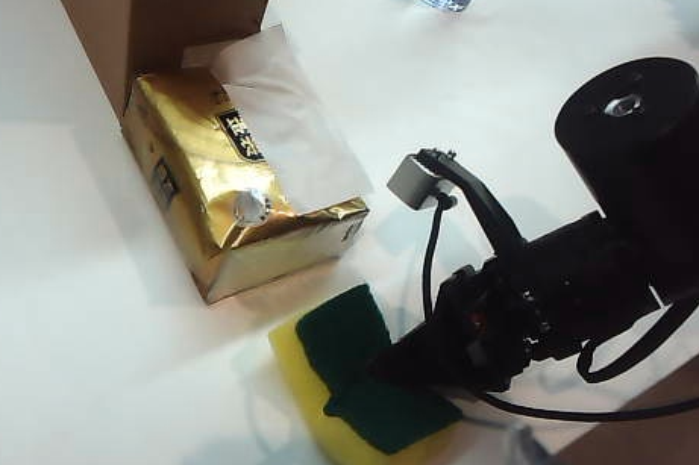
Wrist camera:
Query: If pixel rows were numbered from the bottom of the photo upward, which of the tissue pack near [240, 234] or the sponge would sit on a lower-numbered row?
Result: the sponge
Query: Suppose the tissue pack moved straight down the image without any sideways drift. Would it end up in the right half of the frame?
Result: no
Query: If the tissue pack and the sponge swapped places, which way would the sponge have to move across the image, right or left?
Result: left
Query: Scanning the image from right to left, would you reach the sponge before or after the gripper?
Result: before
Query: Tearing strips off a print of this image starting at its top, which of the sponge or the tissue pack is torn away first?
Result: the tissue pack
